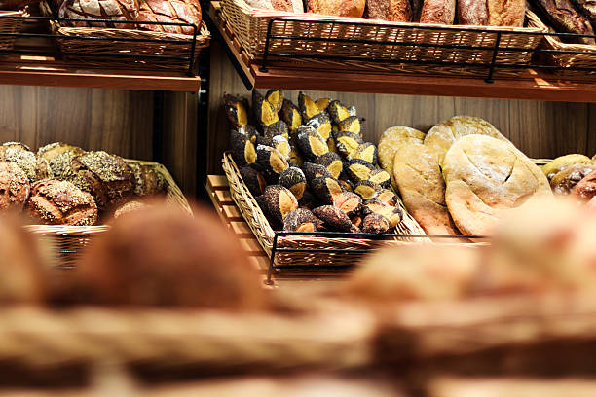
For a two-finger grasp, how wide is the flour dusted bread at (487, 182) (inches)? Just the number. 9.3
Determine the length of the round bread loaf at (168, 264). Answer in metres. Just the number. 0.196
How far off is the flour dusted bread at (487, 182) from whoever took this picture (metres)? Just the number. 2.341
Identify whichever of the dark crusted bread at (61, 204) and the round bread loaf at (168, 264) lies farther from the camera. dark crusted bread
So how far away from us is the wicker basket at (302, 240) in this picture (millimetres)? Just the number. 2052
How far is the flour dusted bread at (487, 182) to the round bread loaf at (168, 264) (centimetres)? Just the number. 141.1
